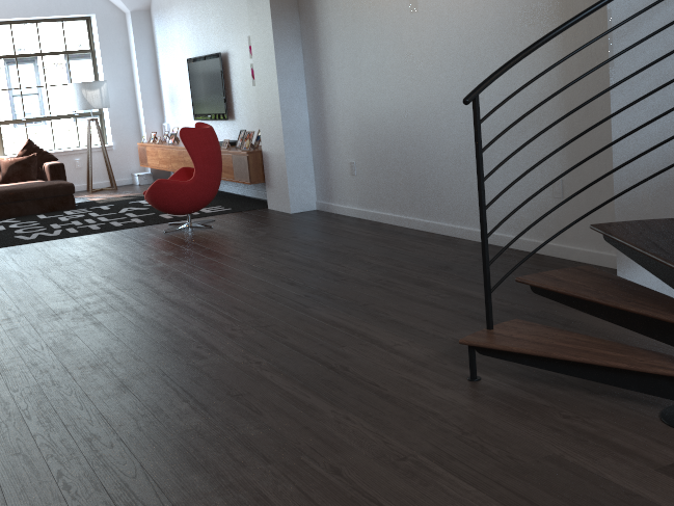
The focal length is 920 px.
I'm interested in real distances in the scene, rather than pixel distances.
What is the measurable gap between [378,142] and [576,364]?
15.7ft

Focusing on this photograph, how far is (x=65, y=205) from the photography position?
11.4 meters

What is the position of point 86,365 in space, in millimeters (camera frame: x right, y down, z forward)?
(-1267, 568, 4656)

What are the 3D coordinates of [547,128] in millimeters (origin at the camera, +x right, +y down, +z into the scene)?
(918, -543, 4013)

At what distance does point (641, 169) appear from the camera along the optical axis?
4964 mm

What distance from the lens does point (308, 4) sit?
887 cm

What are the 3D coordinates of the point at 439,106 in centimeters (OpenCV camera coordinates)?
(80, -114, 714)

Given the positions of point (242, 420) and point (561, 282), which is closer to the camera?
point (242, 420)

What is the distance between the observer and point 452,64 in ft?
22.6

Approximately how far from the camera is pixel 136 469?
3306 mm

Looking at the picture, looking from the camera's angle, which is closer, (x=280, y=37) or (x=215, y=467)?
(x=215, y=467)

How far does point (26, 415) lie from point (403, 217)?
4468 mm

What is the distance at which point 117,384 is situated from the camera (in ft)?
14.1

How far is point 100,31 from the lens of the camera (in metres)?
13.6

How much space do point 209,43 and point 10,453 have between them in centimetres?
869

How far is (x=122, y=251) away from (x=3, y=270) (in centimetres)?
98

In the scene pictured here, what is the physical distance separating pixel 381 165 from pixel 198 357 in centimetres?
390

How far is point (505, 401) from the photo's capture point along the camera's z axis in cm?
364

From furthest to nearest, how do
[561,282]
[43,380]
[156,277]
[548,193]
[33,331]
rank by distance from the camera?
[156,277] → [548,193] → [33,331] → [43,380] → [561,282]

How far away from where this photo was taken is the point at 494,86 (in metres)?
6.48

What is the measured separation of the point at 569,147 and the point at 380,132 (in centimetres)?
244

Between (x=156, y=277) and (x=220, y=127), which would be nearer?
(x=156, y=277)

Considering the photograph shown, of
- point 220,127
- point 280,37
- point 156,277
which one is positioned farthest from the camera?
point 220,127
